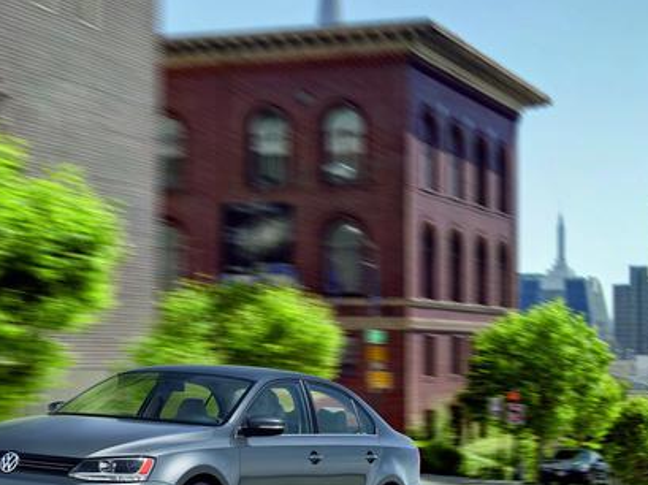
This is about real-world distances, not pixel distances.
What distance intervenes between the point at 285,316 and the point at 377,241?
23844 millimetres

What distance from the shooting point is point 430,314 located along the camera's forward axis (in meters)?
59.1

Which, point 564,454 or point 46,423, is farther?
point 564,454

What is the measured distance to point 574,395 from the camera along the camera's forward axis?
55.2 metres

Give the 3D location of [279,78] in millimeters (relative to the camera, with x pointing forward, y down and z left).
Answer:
(59120, -6377, 1728)

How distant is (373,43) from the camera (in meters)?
57.4

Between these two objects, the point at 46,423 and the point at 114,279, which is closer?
the point at 46,423

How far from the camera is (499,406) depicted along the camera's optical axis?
5338cm

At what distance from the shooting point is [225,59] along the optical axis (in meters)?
59.6

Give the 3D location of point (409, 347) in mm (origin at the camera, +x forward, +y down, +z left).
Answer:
(57068, 3972, -3225)

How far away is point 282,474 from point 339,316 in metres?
46.4

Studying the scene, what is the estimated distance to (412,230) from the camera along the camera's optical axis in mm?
57415

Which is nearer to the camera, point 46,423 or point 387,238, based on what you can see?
point 46,423

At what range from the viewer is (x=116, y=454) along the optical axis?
399 inches

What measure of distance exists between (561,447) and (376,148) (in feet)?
49.3

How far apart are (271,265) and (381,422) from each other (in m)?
45.1

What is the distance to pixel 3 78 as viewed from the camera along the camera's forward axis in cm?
2755

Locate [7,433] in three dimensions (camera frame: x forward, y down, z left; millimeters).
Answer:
(10555, 1338, 2222)

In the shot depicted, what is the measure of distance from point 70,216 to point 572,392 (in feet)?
129

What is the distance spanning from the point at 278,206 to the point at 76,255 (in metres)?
40.5

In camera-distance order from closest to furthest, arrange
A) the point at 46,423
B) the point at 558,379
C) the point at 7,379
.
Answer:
the point at 46,423 < the point at 7,379 < the point at 558,379

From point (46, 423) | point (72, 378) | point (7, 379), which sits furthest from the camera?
point (72, 378)

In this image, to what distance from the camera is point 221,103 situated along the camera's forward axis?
196 feet
